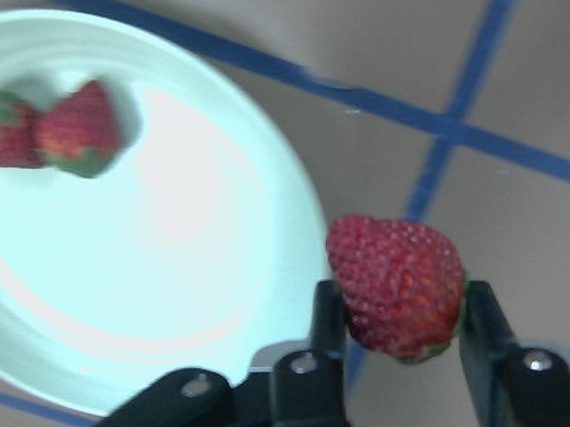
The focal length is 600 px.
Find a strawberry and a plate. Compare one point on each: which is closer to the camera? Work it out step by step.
Strawberry: at (398, 269), depth ≈ 14.2 cm
Plate: at (179, 258), depth ≈ 27.8 cm
Compare the depths: 14.2 < 27.8
Answer: strawberry
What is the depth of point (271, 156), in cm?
24.4
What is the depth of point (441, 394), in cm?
31.1
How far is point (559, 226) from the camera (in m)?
0.266
